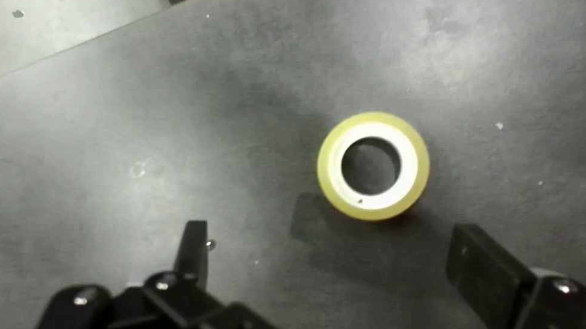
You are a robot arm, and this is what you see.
### Quick check: the tape wider than 0.8 in? Answer yes or no.
yes

